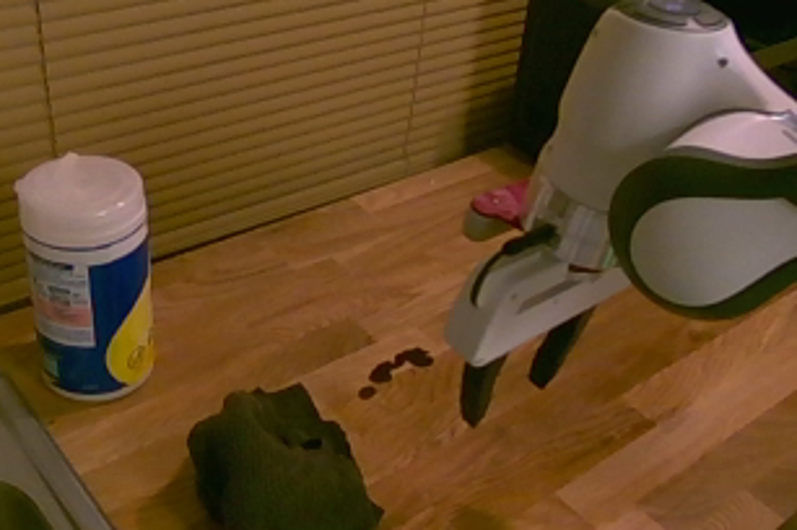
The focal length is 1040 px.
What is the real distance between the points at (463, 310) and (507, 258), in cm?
5.4
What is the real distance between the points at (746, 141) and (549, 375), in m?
0.329
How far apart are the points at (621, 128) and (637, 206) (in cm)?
8.6
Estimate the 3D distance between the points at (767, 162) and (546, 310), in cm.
22.9
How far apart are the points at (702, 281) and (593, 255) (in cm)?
14.5
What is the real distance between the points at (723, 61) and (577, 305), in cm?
22.5
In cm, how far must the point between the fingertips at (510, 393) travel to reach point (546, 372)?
4.0
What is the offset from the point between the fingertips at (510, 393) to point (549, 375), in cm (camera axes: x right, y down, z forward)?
3.5, -1.3, 1.7
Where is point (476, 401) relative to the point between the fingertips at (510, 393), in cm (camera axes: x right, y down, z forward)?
-3.2, 0.0, -4.2
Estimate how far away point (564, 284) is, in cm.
74.3
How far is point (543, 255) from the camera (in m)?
0.712
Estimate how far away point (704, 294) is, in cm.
56.6
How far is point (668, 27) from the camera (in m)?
0.617
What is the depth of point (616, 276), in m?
0.795
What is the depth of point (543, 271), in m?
0.701
